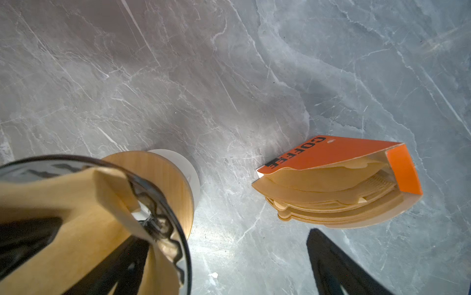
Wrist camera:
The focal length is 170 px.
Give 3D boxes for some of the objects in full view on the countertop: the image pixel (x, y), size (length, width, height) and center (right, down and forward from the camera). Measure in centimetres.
1. orange coffee filter box: [330, 181], [12.0, 8.0, 11.4], [9.9, 4.0, 20.5] cm

